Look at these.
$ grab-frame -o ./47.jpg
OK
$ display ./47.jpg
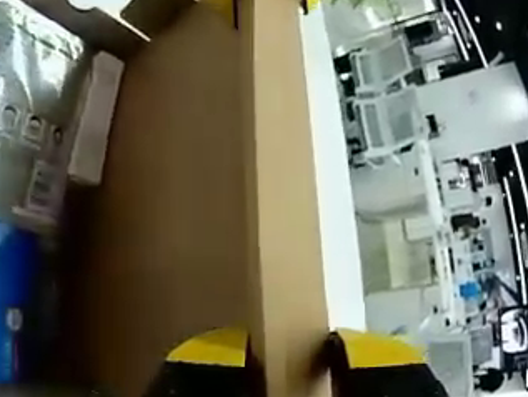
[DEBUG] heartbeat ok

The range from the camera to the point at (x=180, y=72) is twenty-one centimetres.
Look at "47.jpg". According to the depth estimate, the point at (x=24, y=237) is nineteen centimetres from the camera.
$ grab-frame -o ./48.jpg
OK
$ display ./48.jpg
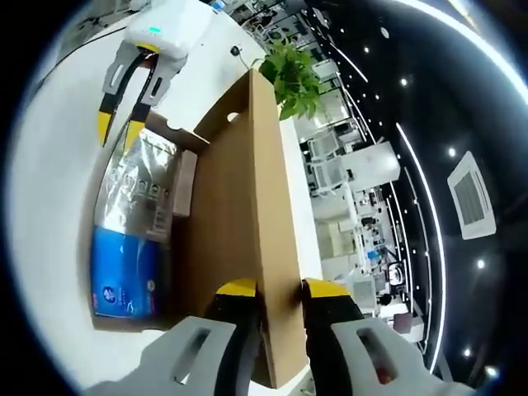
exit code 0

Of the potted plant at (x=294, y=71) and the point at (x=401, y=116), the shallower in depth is the potted plant at (x=294, y=71).
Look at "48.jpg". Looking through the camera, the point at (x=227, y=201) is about nineteen centimetres away.
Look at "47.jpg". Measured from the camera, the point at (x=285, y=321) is ten centimetres away.
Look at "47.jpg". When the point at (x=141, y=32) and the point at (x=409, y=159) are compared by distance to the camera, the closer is the point at (x=141, y=32).
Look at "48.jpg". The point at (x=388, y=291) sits two hundred thirty-five centimetres from the camera.
